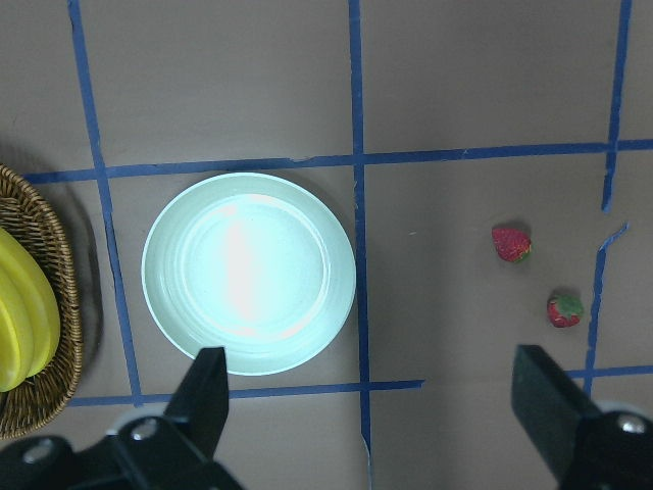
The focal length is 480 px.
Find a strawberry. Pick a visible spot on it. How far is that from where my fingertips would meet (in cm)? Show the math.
Where the fingertips would meet: pixel (369, 359), depth ≈ 15.9 cm
Strawberry: pixel (511, 242), depth ≈ 44.4 cm
Forward = object depth - fingertip depth = 44.4 - 15.9 = 28.5 cm
Right of the fingertips ≈ 15.3 cm
Down from the fingertips ≈ -3.9 cm
Straight-line distance = √(forward² + right² + down²) = √(28.5² + 15.3² + (-3.9)²) = 32.6 cm
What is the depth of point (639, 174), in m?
0.455
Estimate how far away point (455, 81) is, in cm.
42.8
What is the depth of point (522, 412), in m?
0.138
